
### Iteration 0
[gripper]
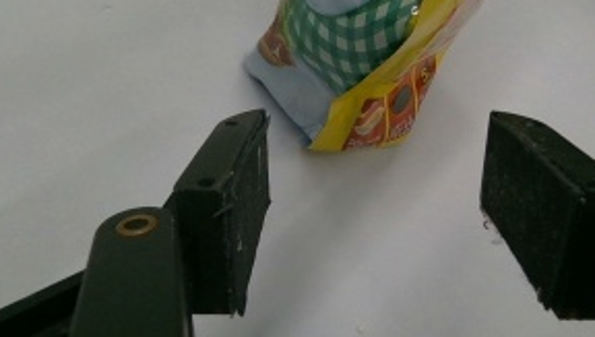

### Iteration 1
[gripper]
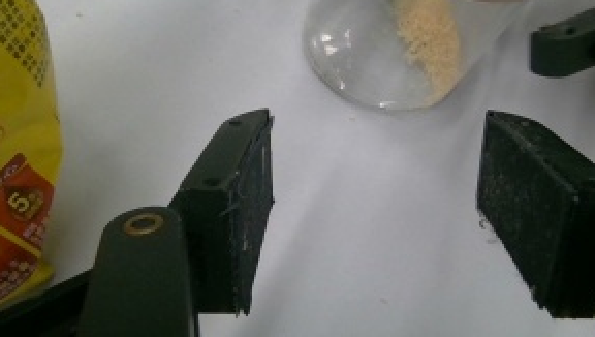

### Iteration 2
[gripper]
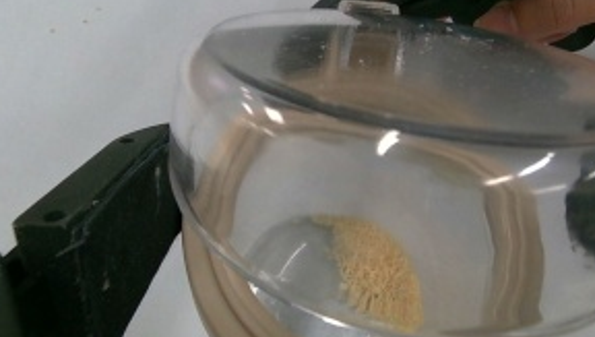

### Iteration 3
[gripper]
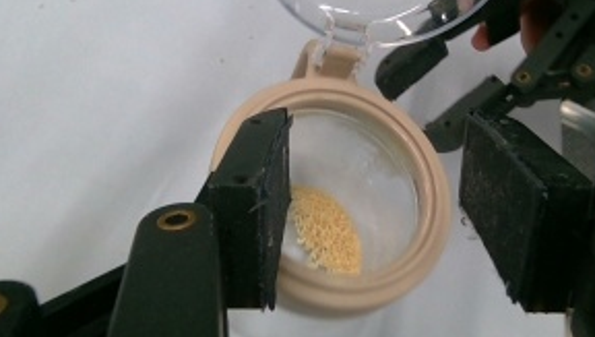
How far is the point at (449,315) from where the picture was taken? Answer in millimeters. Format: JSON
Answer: {"estimate_mm": 229}
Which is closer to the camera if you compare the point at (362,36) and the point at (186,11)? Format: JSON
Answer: {"estimate": "point at (362,36)"}
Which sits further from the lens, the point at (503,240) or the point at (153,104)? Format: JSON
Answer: {"estimate": "point at (153,104)"}
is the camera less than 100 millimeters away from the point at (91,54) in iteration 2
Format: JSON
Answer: {"estimate": false}
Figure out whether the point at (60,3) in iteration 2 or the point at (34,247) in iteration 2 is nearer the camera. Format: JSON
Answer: {"estimate": "point at (34,247) in iteration 2"}
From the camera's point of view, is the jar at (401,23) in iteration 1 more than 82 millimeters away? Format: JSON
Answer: {"estimate": true}
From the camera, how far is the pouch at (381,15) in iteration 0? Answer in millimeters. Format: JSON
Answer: {"estimate_mm": 113}
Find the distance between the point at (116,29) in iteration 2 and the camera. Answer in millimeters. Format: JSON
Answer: {"estimate_mm": 238}
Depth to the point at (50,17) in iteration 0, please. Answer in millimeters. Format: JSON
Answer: {"estimate_mm": 179}
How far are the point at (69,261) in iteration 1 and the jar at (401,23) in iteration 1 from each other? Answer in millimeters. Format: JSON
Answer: {"estimate_mm": 138}
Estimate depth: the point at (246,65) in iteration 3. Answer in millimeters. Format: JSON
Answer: {"estimate_mm": 269}
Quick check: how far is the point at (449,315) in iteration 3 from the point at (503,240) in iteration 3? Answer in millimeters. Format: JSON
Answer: {"estimate_mm": 162}
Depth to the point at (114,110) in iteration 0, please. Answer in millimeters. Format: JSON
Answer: {"estimate_mm": 168}
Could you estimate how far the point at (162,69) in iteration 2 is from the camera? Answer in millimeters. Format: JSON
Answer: {"estimate_mm": 228}
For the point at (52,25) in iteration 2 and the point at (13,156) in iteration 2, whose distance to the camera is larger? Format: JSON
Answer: {"estimate": "point at (52,25) in iteration 2"}
